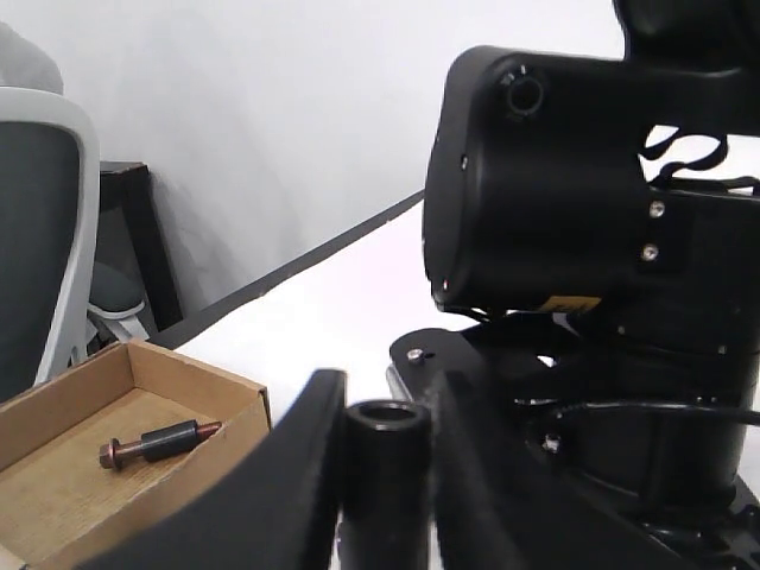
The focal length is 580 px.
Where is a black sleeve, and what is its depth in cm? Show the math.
Pixel: (382, 475)
Edge pixels: (344, 484), (427, 486)
Span in the image = sqrt((427 - 344)**2 + (486 - 484)**2) = 83 px
Actual span ~ 1.5 cm
Depth = focal length * actual span / span in the image = 580 * 1.5 / 83 = 10.5 cm
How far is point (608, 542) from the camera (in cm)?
6.4
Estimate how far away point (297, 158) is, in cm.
101.9
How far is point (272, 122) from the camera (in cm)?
101.3
